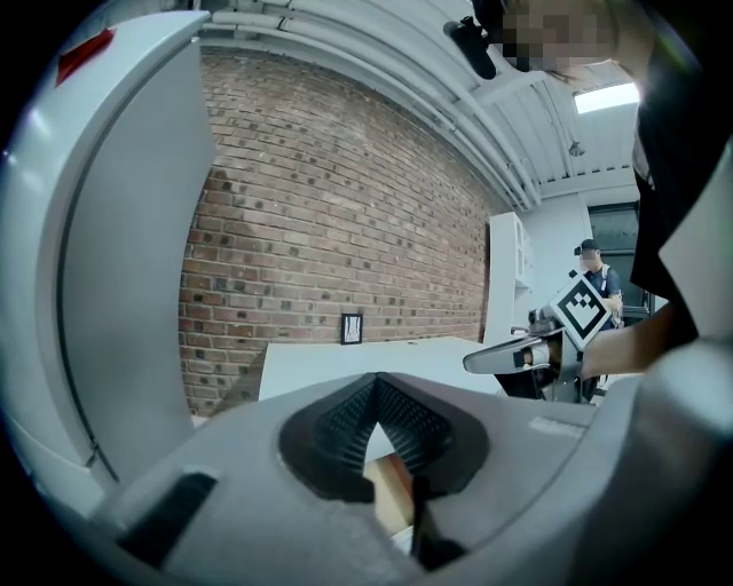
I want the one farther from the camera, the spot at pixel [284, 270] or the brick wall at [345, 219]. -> brick wall at [345, 219]
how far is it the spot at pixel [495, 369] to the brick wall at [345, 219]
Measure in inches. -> 33.2
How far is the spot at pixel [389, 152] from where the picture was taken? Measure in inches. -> 37.5
